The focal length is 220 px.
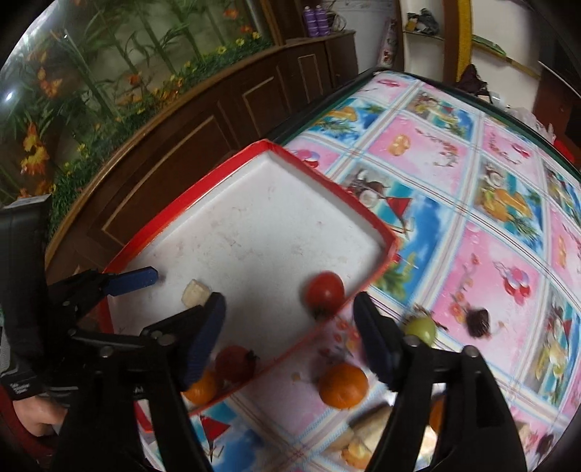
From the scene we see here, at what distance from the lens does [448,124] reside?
262 mm

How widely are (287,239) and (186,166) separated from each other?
834 millimetres

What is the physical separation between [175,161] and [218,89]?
36.6 cm

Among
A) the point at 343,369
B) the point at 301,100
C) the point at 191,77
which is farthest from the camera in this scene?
the point at 301,100

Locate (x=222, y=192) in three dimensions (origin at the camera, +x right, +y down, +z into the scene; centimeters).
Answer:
(-8.1, -5.7, 26.3)

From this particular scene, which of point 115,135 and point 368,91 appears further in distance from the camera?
point 115,135

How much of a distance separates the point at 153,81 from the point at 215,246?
85.2 cm

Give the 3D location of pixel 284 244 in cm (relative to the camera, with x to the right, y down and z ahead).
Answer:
(-0.3, 0.5, 21.2)

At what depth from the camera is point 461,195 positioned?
0.198 meters

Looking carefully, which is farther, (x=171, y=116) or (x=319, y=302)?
(x=171, y=116)

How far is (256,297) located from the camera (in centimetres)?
19.2

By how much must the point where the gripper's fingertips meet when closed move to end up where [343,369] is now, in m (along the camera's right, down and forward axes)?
(0.037, 0.052, 0.002)

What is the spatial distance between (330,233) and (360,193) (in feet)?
0.197

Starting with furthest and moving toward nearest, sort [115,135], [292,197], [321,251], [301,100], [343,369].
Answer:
[301,100]
[115,135]
[292,197]
[321,251]
[343,369]

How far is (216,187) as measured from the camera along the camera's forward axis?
0.841 ft

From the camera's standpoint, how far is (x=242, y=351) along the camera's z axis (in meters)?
0.151

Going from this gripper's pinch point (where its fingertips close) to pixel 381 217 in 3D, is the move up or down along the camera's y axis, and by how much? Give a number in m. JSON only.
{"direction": "up", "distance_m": 0.058}

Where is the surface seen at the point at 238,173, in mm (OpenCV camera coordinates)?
(-62, -81, 262)

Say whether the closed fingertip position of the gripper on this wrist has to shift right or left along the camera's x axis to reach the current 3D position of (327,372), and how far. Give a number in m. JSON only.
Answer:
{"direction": "right", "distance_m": 0.026}

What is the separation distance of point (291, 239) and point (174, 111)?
80.5 cm

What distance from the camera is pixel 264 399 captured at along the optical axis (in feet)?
0.492

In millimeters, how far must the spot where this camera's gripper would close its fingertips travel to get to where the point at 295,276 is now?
66

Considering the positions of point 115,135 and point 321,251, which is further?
point 115,135

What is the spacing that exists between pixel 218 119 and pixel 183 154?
0.735 ft

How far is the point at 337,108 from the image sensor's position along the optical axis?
1.028 ft

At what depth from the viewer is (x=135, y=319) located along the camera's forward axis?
0.662ft

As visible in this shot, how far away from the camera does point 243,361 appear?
0.144 metres
